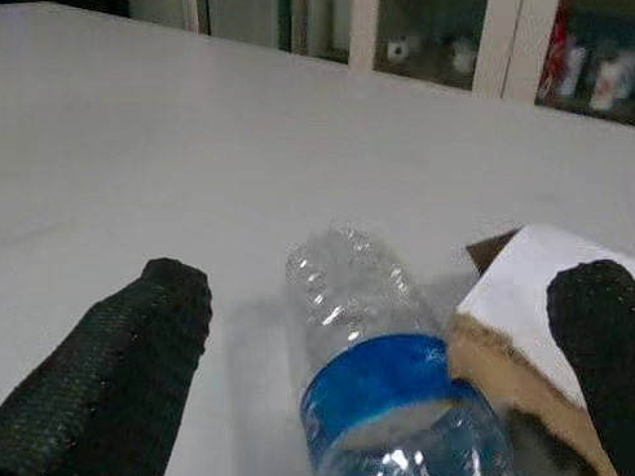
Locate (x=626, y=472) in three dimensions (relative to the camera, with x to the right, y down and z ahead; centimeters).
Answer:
(4.7, 3.6, 7.6)

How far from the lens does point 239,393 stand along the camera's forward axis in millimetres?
185

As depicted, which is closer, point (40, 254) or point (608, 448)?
point (608, 448)

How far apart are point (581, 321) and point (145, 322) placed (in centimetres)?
7.2

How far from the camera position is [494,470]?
0.116 metres

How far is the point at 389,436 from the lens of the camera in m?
0.119

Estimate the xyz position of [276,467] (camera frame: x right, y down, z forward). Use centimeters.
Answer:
(-1.2, 7.0, 16.0)

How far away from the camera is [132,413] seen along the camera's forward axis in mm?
70

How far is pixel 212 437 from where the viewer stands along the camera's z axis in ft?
0.553

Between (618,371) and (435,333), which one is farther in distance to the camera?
(435,333)

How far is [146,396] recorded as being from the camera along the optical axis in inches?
2.92

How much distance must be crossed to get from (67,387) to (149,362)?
0.53 inches

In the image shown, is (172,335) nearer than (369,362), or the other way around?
(172,335)

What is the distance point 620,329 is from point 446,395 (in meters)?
0.055

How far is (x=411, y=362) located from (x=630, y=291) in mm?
64

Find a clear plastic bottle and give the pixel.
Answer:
(392, 405)

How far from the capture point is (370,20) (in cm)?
95.4

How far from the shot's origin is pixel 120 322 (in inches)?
2.91
